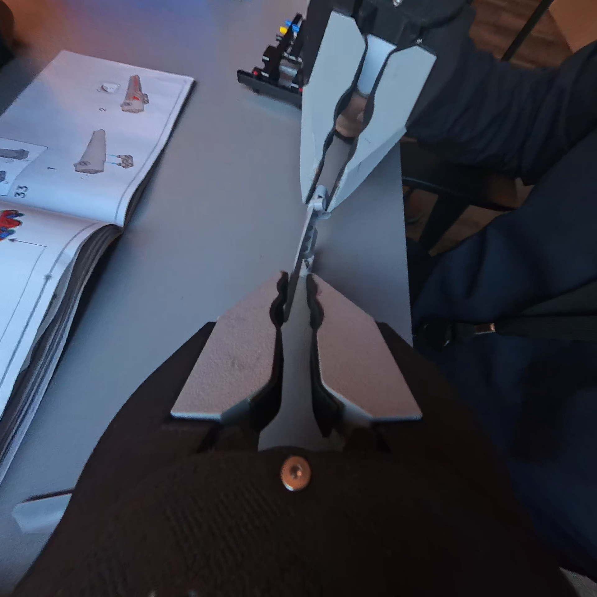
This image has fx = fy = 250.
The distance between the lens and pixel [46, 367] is 5.5 in.
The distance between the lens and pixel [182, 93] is 9.7 in.
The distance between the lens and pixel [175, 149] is 8.7 in.
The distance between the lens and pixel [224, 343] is 3.4 in.
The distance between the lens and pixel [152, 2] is 12.2 in.
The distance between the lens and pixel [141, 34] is 11.0 in.
